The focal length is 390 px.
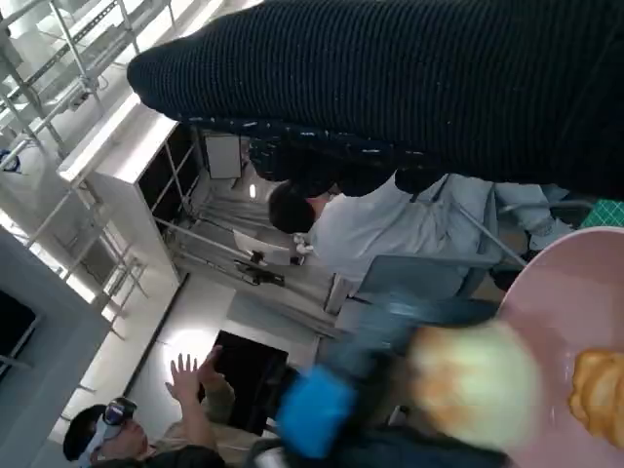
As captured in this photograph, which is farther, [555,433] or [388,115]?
[555,433]

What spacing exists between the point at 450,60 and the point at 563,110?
21 millimetres

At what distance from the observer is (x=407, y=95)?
0.247 feet

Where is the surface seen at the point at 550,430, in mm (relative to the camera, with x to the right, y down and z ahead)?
(166, 137, 271)

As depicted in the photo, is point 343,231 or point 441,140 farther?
point 343,231

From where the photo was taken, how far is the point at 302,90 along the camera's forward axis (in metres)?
0.08

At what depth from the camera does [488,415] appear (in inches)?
5.88

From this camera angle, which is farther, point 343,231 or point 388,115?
point 343,231

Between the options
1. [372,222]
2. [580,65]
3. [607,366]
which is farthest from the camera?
[372,222]

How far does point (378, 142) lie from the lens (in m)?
0.08

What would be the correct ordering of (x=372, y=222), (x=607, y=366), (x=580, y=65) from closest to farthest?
(x=580, y=65) → (x=607, y=366) → (x=372, y=222)

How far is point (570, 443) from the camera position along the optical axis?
0.26 meters

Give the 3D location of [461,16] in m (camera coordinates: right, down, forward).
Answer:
(0.028, -0.040, 0.071)

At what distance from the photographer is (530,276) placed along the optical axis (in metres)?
0.28

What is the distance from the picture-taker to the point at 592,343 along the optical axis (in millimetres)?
269

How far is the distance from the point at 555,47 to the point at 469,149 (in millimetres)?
21

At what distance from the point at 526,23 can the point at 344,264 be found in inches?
47.49

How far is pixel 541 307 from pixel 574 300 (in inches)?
0.84

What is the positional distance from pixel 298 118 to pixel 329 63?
0.01 m

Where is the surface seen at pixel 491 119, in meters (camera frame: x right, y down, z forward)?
(0.033, -0.021, 0.072)

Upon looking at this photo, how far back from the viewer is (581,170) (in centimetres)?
7.0

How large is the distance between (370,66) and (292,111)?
0.059 feet

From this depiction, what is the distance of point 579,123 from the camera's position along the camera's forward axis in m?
0.07
